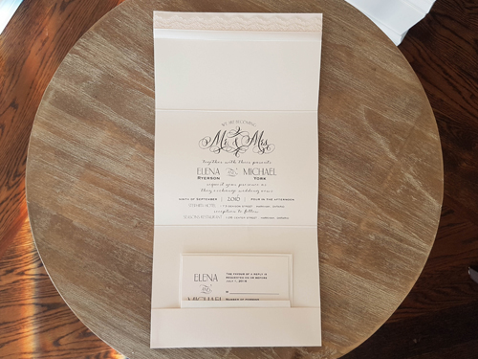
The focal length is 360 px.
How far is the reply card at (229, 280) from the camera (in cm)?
40.1
